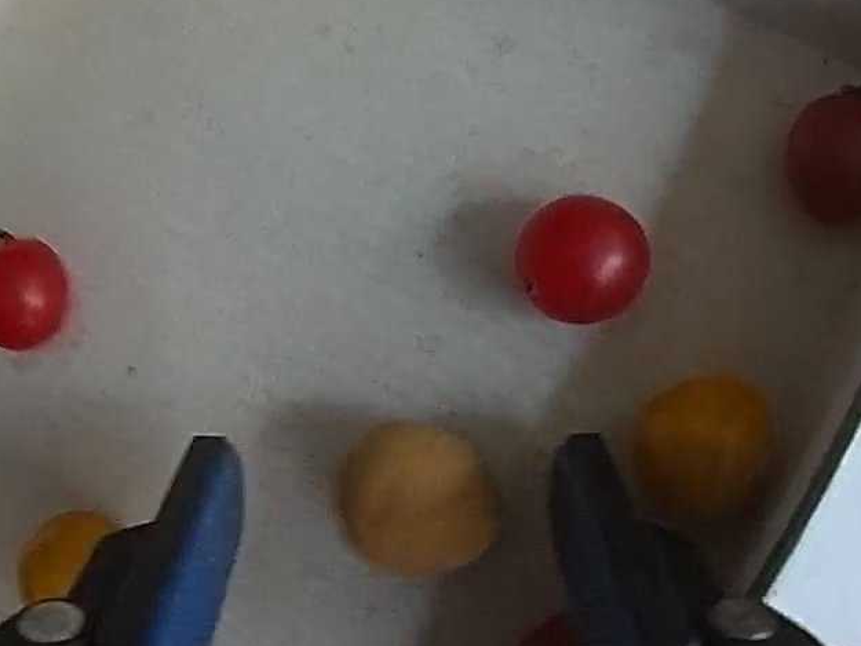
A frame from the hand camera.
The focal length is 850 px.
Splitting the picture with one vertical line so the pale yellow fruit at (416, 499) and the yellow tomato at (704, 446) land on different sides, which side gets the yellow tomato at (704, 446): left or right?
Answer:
Right
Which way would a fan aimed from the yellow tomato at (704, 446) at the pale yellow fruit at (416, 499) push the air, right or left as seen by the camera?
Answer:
Left
